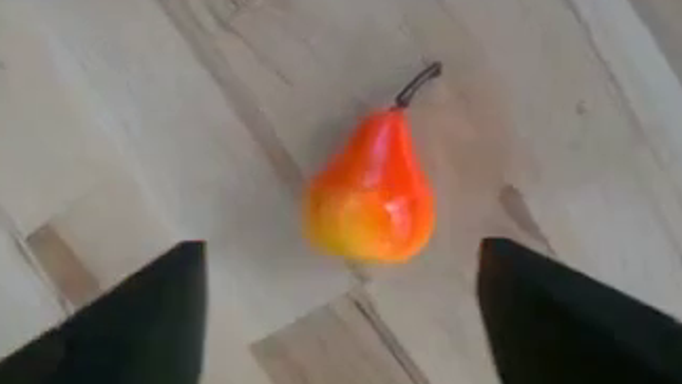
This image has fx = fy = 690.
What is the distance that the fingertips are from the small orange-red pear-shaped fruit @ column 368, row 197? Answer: 5.4cm
